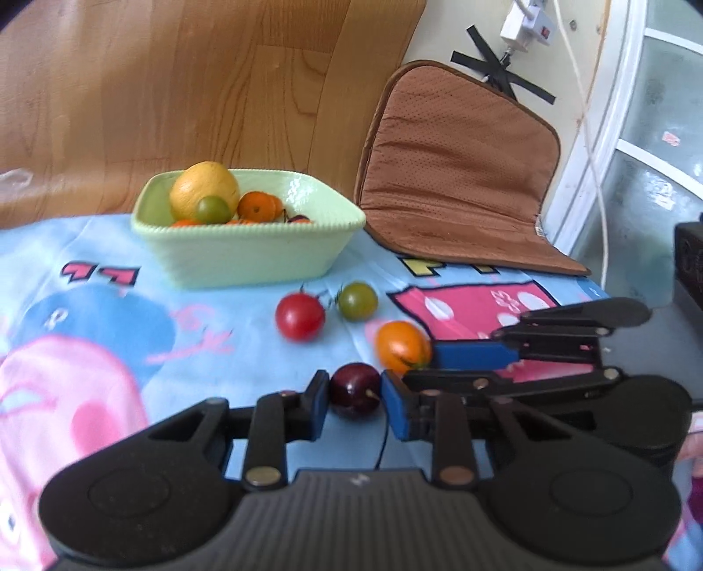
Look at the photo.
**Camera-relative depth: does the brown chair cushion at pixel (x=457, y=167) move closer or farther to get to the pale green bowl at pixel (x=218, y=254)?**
closer

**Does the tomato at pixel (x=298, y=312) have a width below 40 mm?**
yes

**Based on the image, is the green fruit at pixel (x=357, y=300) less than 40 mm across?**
yes

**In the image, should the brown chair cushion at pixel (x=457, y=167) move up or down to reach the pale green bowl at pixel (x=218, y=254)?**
down

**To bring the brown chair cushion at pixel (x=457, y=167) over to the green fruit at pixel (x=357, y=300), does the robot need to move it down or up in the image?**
down

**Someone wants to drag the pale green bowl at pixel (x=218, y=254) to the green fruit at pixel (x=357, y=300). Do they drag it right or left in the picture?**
right

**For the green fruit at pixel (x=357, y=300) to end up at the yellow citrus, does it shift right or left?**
left

